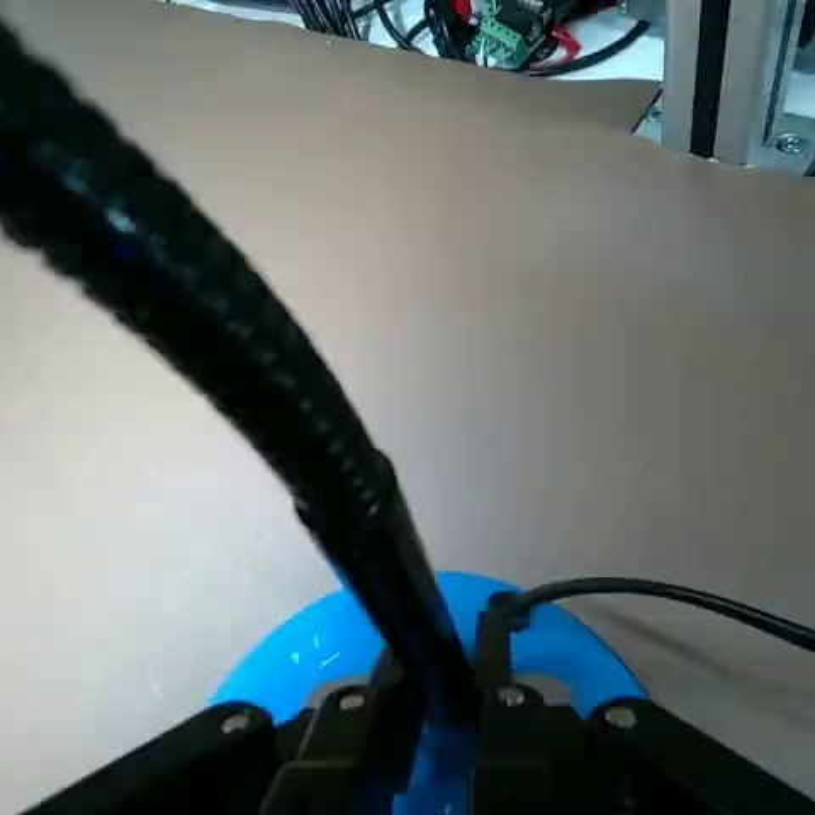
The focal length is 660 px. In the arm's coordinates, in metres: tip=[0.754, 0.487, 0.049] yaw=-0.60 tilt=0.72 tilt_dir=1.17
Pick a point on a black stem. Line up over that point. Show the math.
Black stem: at (250, 321)
Going straight down, the gripper lands at: (455, 640)
Offset right in the picture ≈ 0.010 m, ignoring height (the point only appears left of the landing spot because of the viewpoint)
Offset up in the picture ≈ -0.005 m, ignoring height (the point only appears above the landing spot because of the viewpoint)
Picture right, in the arm's axes = (cos(yaw), sin(yaw)) = (cos(-0.60), sin(-0.60)) = (0.825, -0.565)
Picture up, in the arm's axes = (-sin(yaw), cos(yaw)) = (0.565, 0.825)
Move = offset right × picture right + offset up × picture up = 0.010 × (0.825, -0.565) + (-0.005) × (0.565, 0.825) = (0.005, -0.010) m
Goal = tip + move = (0.754, 0.487) + (0.005, -0.010) = (0.759, 0.477) m
Length of the move = √(0.005² + (-0.010)²) = 0.011 m
Already lined up (within 0.02 m)? 0.011 < 0.02, so yes
